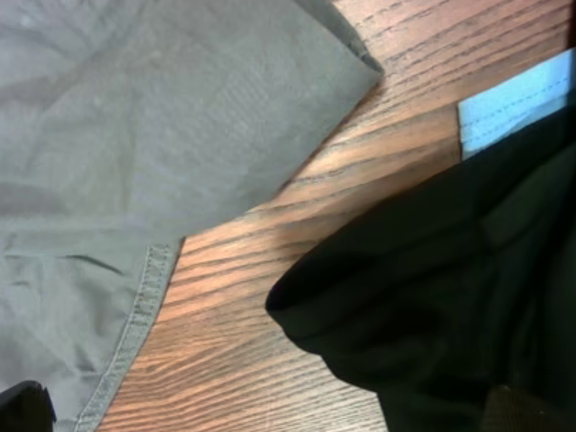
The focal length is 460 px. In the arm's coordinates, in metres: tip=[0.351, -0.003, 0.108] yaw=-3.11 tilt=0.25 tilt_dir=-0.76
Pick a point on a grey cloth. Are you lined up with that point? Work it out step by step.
Grey cloth: at (60, 120)
Spot straight below the gripper: (311, 261)
Gap right in the picture ≈ -0.120 m
Gap up in the picture ≈ 0.057 m
Picture right, in the arm's axes = (cos(yaw), sin(yaw)) = (cos(-3.11), sin(-3.11)) = (-1.000, -0.032)
Picture up, in the arm's axes = (-sin(yaw), cos(yaw)) = (0.032, -1.000)
Move = gap right × picture right + gap up × picture up = -0.120 × (-1.000, -0.032) + 0.057 × (0.032, -1.000) = (0.122, -0.053) m
Goal = tip + move = (0.351, -0.003) + (0.122, -0.053) = (0.473, -0.056) m
Length of the move = √(0.122² + (-0.053)²) = 0.133 m
Lined up (within 0.02 m)? 0.133 ≥ 0.02, so no
